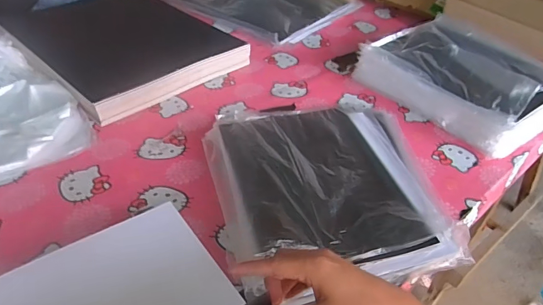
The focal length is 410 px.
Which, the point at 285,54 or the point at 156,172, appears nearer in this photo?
the point at 156,172

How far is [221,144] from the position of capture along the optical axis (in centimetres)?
76.4

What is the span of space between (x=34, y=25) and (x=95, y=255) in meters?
1.14

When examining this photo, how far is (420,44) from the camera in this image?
0.93m

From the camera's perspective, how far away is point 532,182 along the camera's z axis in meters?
1.52

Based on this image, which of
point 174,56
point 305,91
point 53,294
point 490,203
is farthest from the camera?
point 174,56

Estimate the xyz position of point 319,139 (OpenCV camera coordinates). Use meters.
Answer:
(0.095, -0.023, 0.767)

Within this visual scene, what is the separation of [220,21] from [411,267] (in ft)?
3.13

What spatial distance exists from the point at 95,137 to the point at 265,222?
433 mm

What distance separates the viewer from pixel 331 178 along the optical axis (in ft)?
2.22

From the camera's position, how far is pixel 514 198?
5.777 ft

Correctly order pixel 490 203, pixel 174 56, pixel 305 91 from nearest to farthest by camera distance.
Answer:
pixel 490 203, pixel 305 91, pixel 174 56

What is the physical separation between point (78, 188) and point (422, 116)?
680mm

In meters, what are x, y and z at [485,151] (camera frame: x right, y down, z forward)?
(0.425, -0.002, 0.758)

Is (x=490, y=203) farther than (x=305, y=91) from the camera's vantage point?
No

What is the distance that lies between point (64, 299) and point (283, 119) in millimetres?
471

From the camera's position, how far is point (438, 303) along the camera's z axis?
4.851ft

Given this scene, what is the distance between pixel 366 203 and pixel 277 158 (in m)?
0.17

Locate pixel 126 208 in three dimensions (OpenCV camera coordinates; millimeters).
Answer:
(-232, 94, 696)

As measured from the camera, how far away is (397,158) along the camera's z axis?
705 millimetres

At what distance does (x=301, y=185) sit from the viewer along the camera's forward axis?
0.65 m

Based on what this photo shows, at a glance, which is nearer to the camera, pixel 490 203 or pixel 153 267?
pixel 153 267

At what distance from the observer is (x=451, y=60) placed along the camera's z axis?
873 millimetres
